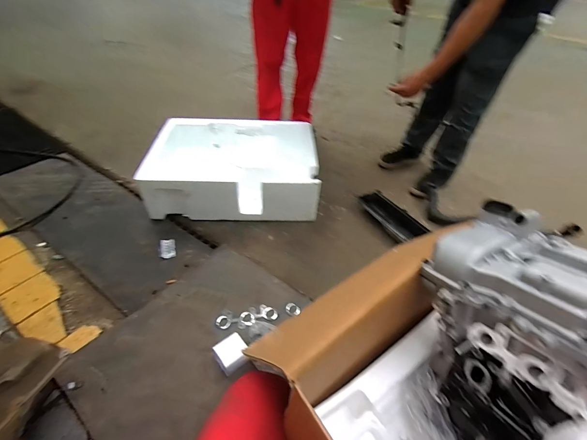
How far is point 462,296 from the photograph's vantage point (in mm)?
495

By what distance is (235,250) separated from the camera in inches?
46.84

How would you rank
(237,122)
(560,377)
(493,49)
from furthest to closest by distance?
(237,122)
(493,49)
(560,377)

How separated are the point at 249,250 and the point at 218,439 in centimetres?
75.5

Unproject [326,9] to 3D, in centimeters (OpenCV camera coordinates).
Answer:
(16.3, -103.1, 145.9)

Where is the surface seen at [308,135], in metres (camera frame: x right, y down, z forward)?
(0.073, -0.416, 1.459)

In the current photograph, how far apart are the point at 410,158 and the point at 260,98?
35.51 inches

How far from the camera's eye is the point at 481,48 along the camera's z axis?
1142 millimetres

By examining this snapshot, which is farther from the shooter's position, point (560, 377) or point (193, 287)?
point (193, 287)

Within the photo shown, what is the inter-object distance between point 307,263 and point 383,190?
23.23 inches

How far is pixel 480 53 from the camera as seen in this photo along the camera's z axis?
3.794ft

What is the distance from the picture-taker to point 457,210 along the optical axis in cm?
149.5

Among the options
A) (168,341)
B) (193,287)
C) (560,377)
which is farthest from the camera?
(193,287)

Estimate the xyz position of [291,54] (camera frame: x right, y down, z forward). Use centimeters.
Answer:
(-1.1, -89.7, 161.3)

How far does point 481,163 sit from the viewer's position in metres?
1.505

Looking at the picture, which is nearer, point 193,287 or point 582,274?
point 582,274

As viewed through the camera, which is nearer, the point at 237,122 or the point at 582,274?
the point at 582,274

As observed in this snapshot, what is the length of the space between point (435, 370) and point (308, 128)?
1146mm

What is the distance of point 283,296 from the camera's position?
103.0 cm

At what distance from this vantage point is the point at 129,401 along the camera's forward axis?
0.754m

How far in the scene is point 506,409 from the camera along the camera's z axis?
541 mm

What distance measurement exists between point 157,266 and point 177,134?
2.141 feet

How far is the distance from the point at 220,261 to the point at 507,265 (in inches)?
35.50
